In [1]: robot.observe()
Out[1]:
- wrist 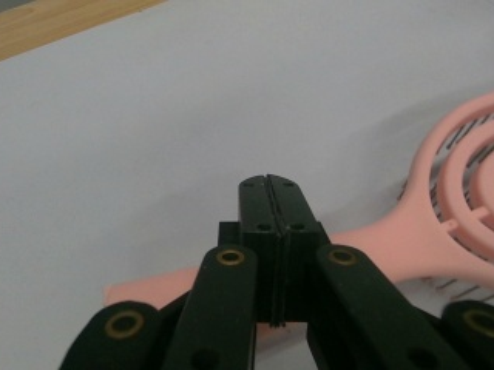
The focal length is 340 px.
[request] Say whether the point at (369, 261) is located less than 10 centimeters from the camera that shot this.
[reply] yes
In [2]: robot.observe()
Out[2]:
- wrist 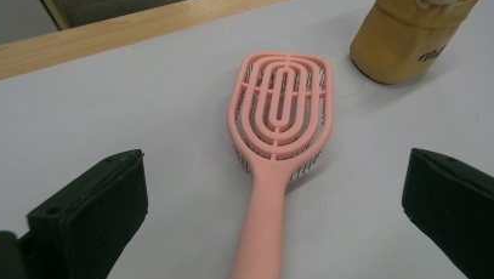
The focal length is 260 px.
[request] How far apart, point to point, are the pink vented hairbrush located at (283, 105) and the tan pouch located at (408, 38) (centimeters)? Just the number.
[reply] 12.6
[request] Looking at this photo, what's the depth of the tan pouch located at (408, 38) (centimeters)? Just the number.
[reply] 21.8
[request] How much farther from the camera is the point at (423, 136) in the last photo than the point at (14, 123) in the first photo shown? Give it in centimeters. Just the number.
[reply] 4.8
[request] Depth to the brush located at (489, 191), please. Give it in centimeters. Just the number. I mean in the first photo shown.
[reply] 11.0
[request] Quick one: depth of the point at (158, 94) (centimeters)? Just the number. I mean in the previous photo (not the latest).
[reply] 17.9
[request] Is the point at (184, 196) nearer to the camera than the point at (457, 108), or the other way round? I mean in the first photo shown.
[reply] point at (457, 108)
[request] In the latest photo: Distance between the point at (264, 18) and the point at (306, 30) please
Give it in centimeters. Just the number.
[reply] 5.3
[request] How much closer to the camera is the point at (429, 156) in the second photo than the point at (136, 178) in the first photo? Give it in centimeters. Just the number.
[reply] 7.4
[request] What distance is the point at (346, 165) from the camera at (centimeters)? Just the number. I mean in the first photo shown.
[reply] 15.2
